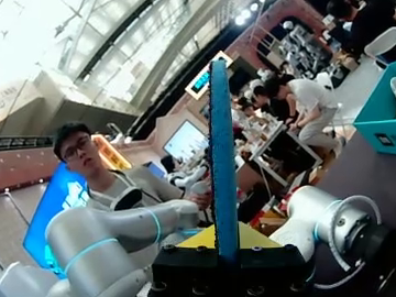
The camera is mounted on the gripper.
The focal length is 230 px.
how far away is the surface at (328,42) from the camera in this shot
Use m.
Answer:
Around 4.48 metres
In terms of depth, which comes first from the camera: the surface at (294,138) or the surface at (81,200)?
Answer:
The surface at (81,200)
Range to the surface at (127,250), in m?
Answer:
Around 0.44 metres
How far are the surface at (81,200) and the surface at (244,63) from each other, in m?
Answer:
Around 6.93 metres
Estimate how far from the lens the surface at (46,154) is. Use m.
Answer:
Around 3.44 metres
